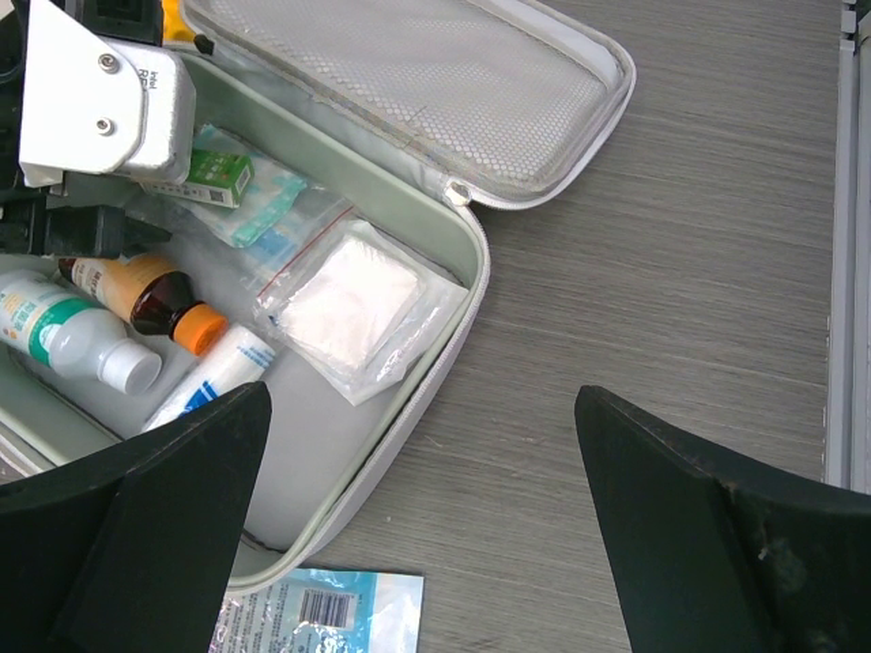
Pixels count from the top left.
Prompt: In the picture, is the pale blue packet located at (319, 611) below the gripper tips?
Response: yes

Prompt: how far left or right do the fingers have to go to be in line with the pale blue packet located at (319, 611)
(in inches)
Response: left by 2.3

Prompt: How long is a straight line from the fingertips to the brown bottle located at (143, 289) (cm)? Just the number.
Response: 22.8

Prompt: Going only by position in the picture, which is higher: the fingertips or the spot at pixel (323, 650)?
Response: the fingertips

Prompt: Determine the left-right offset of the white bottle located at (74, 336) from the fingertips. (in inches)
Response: left by 7.8

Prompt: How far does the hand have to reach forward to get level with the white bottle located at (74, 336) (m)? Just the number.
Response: 0.108

